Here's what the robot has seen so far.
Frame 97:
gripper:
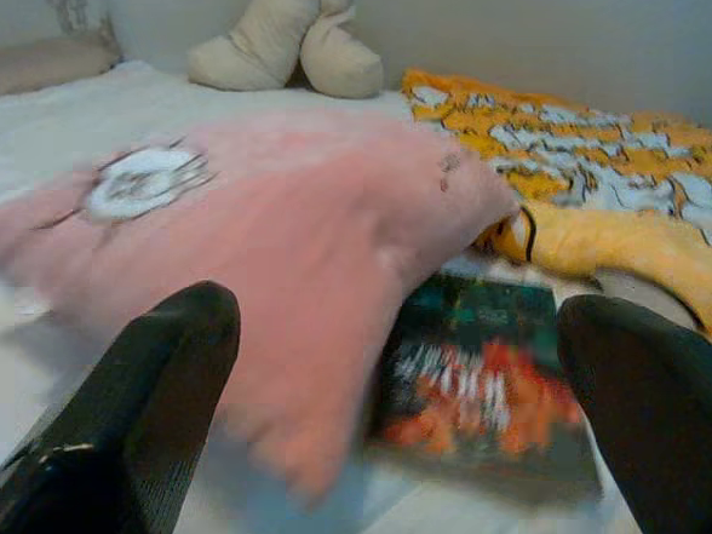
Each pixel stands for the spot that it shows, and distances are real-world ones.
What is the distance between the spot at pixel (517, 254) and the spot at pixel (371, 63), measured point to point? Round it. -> 0.76 m.
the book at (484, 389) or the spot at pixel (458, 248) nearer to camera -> The book at (484, 389).
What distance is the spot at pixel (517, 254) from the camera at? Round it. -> 0.46 m.
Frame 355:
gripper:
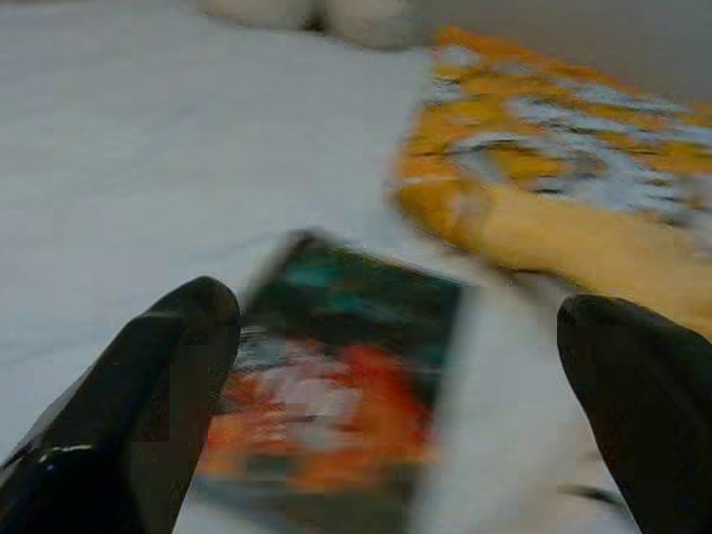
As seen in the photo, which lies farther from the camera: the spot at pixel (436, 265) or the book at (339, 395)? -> The spot at pixel (436, 265).
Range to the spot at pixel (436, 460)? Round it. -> 0.24 m.
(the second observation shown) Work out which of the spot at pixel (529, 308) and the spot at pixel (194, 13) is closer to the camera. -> The spot at pixel (529, 308).
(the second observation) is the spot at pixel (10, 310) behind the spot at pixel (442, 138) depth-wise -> No.
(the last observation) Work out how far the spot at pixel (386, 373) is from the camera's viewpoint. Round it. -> 0.28 m.
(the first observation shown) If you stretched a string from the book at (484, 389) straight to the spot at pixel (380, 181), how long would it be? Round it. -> 0.15 m.
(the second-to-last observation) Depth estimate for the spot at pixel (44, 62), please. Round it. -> 1.00 m.
